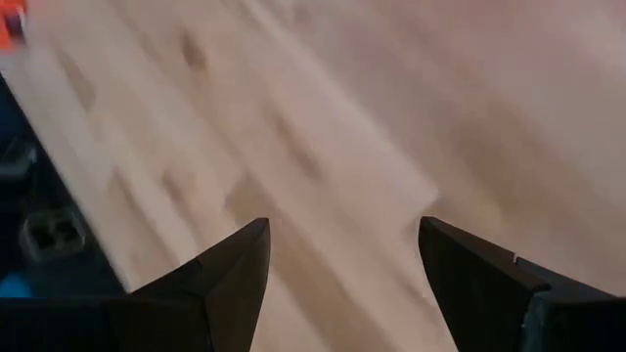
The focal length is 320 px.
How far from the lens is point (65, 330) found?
0.04 meters

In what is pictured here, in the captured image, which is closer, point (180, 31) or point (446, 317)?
point (446, 317)

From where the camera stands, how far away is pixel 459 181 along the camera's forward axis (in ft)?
0.54

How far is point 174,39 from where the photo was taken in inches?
10.08

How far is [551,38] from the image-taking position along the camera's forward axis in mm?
140

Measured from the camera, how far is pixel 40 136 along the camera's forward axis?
0.40m

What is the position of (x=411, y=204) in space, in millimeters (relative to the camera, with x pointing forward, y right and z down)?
(179, 52, 16)

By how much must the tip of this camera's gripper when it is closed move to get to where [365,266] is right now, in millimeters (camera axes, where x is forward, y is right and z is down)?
(89, 18, 37)

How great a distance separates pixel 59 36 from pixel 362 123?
36.5 centimetres

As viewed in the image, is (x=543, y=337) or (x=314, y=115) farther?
(x=314, y=115)

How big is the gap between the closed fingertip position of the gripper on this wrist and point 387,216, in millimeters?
84

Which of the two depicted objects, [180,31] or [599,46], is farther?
[180,31]

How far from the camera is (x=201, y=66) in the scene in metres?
0.24

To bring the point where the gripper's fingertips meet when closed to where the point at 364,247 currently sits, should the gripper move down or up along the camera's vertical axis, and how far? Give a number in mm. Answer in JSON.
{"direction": "down", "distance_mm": 26}

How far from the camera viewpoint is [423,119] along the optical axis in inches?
6.72

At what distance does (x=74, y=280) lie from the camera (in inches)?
13.18

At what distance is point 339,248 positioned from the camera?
0.20m

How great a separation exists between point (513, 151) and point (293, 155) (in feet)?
0.41

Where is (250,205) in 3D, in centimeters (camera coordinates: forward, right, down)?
(23.8, -5.1, 2.2)

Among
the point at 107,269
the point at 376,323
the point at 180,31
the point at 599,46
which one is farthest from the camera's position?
the point at 107,269

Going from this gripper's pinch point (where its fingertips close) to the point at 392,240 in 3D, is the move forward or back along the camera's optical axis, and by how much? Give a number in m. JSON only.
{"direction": "forward", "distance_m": 0.078}

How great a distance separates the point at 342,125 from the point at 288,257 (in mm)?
102

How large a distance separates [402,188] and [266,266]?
0.11 m

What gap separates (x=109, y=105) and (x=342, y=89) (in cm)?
25.5

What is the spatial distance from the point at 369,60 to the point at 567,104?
0.320 feet

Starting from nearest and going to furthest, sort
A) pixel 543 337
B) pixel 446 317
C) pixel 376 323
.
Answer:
1. pixel 543 337
2. pixel 446 317
3. pixel 376 323

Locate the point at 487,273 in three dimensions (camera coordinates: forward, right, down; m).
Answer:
(0.070, 0.037, 0.021)
